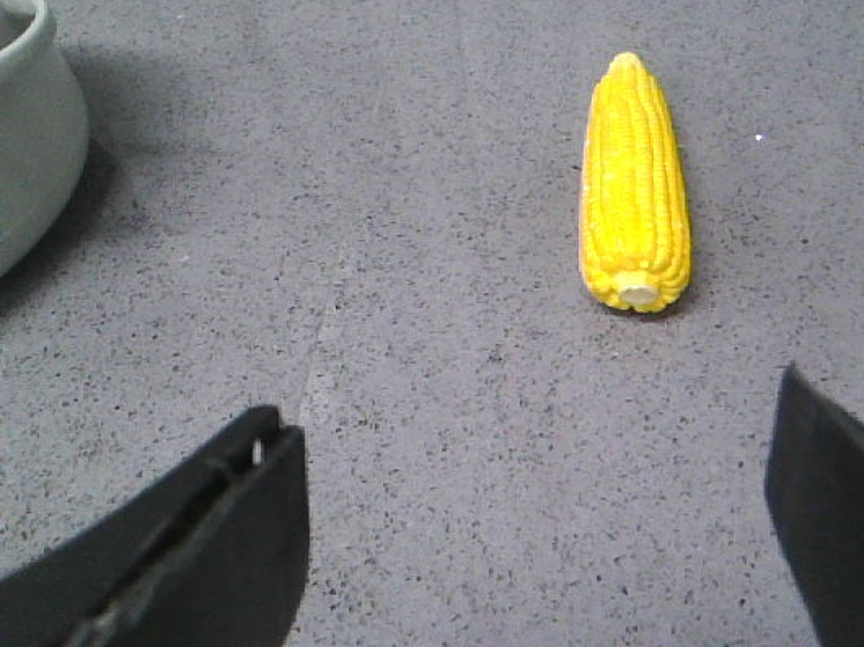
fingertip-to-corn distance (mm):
245
